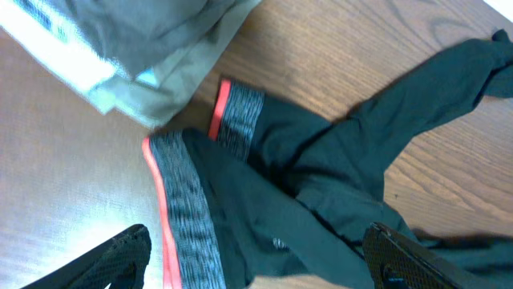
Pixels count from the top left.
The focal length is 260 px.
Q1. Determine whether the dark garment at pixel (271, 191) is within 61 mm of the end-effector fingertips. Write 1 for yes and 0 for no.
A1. 0

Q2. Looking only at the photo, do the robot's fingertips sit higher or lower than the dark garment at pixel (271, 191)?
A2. lower

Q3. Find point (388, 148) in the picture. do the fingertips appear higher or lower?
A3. lower

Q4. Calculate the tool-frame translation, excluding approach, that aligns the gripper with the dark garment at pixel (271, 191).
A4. 12 mm right and 64 mm down

